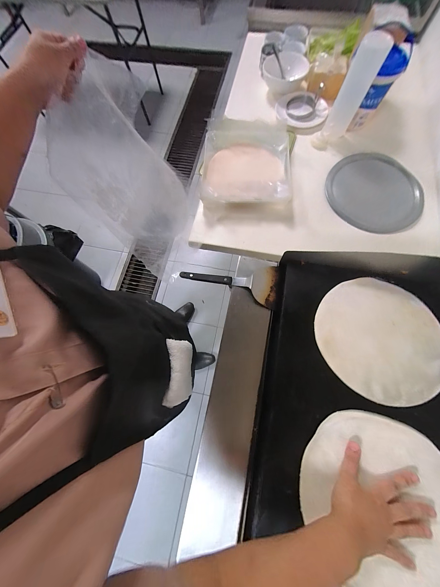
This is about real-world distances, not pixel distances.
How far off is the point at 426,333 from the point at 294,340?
0.271 metres

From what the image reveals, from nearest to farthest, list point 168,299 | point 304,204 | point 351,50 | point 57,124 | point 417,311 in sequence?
point 57,124, point 417,311, point 304,204, point 351,50, point 168,299

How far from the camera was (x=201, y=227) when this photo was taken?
0.674m

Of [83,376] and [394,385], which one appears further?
[394,385]

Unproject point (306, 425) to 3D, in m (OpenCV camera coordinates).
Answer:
(0.158, 0.240, 0.368)

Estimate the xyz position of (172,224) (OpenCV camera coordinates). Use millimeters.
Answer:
(-113, -166, 484)

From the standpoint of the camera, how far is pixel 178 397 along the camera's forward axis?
16.50 inches

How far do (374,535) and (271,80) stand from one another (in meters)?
1.355

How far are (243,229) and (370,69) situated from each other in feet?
1.964

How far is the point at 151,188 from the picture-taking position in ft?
1.499

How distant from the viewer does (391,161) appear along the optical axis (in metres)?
0.722

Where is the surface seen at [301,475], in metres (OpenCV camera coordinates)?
(0.140, 0.311, 0.346)

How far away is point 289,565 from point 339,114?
1.149 metres

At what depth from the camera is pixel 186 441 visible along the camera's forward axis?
1162mm

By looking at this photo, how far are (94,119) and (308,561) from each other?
727 mm

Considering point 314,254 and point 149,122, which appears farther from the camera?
point 149,122

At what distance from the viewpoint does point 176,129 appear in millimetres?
1997

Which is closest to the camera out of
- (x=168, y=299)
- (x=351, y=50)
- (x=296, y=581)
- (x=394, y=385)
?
(x=296, y=581)

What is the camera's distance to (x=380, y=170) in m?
0.713

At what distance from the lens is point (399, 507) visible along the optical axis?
1.060 ft

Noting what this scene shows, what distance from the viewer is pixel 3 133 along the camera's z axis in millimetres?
302

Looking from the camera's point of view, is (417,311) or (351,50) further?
(351,50)

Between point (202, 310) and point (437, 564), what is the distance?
3.929 feet
